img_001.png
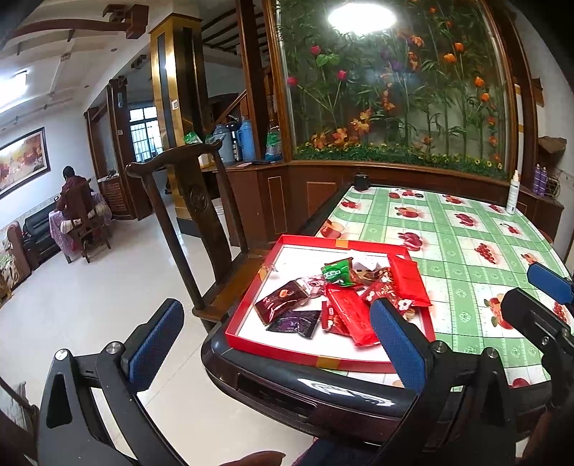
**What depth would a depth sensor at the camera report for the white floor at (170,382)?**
about 86.3 centimetres

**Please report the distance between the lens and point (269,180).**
about 166.2 centimetres

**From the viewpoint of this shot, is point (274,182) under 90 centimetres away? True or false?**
false

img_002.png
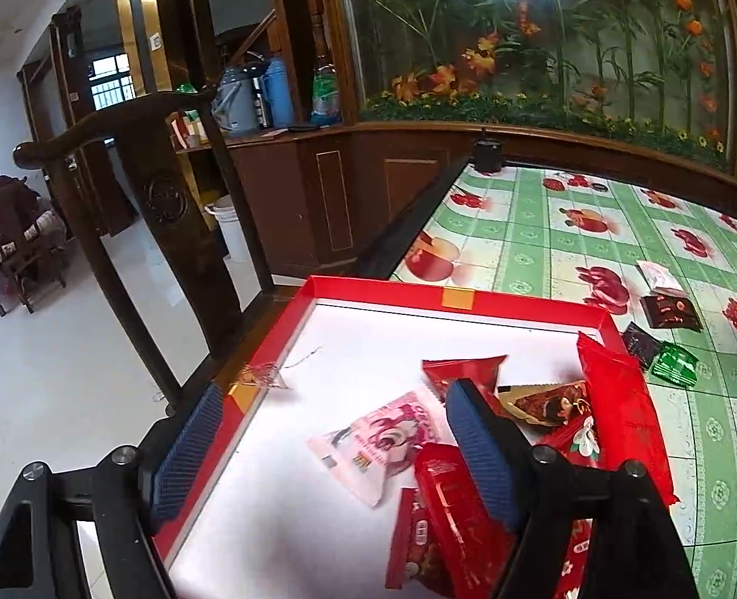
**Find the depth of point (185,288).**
about 55.6 centimetres

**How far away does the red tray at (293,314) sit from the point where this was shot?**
about 26.6 centimetres

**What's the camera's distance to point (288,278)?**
about 180.0 centimetres

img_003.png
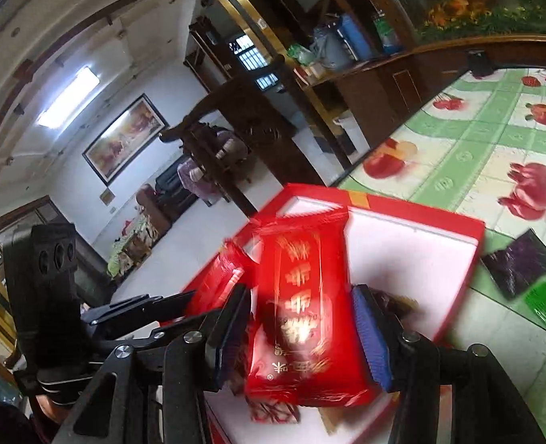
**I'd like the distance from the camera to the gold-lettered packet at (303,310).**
about 10.8 centimetres

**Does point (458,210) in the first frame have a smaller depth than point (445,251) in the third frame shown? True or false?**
false

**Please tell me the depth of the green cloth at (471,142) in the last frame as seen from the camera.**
about 22.8 centimetres

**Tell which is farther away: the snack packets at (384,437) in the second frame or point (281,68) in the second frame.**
point (281,68) in the second frame

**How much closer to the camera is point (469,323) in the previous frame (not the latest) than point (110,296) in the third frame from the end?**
125.8 centimetres

